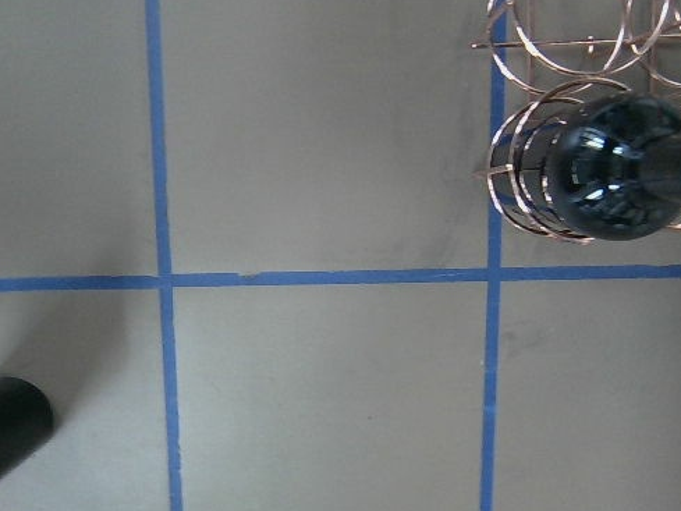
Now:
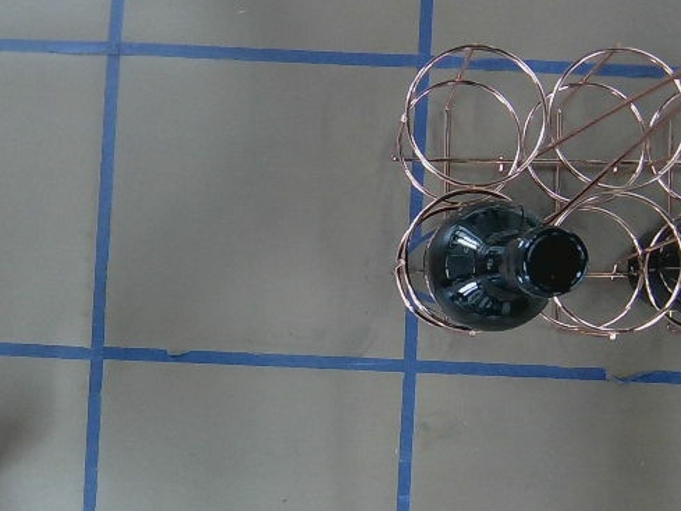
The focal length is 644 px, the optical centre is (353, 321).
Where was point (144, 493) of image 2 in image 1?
[227, 419]
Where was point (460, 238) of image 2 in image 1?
[590, 141]
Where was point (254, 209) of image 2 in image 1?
[319, 114]
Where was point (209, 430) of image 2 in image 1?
[288, 353]
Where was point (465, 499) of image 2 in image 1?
[553, 406]
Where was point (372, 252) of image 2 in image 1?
[450, 154]
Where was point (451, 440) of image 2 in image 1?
[538, 349]
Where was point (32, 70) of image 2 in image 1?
out of view
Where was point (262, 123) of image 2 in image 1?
[322, 13]
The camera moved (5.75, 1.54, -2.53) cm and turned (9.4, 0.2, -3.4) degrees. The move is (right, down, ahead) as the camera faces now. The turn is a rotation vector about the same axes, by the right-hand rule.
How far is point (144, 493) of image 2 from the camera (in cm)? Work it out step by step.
Match in image 1: (227, 419)
Lens distortion: small
Without the rotation = (227, 419) rotated by (-9.4, -0.2, 3.4) degrees = (211, 523)
Disparity in x = 211 - 144 = 67 px
Pixels from centre = 211 - 353 = -142 px
Depth = (focal length * move right - pixels from centre * move ahead) / disparity = (644 * 5.75 - (-142) * (-2.53)) / 67 = (3703 - 359.26) / 67 = 3343.74 / 67 = 49.9 cm
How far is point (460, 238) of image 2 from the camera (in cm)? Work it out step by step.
Match in image 1: (590, 141)
Lens distortion: small
Without the rotation = (590, 141) rotated by (-9.4, -0.2, 3.4) degrees = (587, 265)
Disparity in x = 587 - 460 = 127 px
Pixels from centre = 587 - 353 = 234 px
Depth = (focal length * move right - pixels from centre * move ahead) / disparity = (644 * 5.75 - 234 * (-2.53)) / 127 = (3703 - (-592.02)) / 127 = 4295.02 / 127 = 33.8 cm
